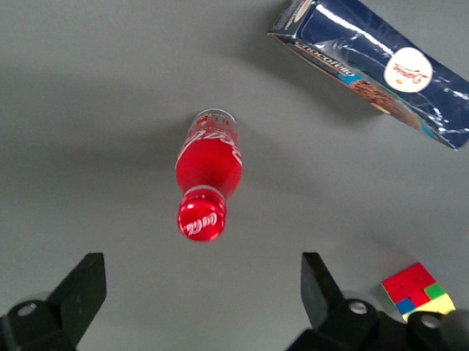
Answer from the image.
What move in the plane perpendicular to the gripper's axis makes the tool tip face the small colour cube head-on? Use centimeters. A rough figure will do. right 24, down 15
